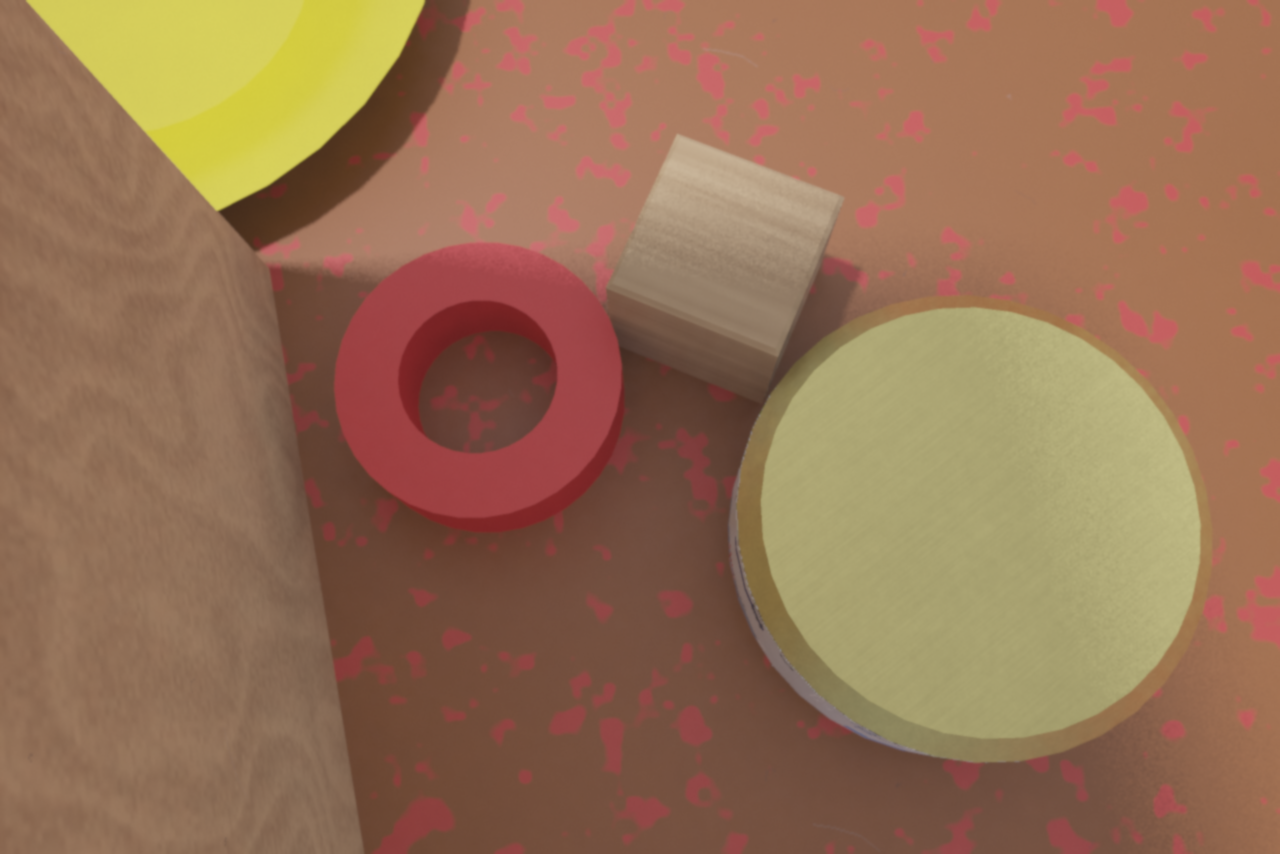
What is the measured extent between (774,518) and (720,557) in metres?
0.04

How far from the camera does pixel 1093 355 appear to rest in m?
0.20

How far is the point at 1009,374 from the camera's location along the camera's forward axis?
198 mm

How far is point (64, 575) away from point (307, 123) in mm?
136

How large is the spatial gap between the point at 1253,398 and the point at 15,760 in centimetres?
23.3

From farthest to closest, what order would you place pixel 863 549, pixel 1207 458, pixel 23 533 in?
pixel 1207 458 → pixel 863 549 → pixel 23 533

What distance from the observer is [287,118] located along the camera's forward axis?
0.24 metres

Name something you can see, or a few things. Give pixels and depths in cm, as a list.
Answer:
- block [720,267]: 20.5 cm

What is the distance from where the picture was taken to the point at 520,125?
0.825 ft

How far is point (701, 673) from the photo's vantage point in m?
0.22

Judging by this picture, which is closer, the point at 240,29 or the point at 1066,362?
the point at 1066,362

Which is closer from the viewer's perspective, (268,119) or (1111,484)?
(1111,484)

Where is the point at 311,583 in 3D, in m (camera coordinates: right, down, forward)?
(-0.067, 0.032, 0.220)

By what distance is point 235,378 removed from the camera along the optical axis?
203 mm

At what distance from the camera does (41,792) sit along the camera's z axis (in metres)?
0.11

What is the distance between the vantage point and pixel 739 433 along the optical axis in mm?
233

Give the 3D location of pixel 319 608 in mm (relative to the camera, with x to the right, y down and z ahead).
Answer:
(-65, 37, 222)

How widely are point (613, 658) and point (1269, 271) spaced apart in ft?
0.55
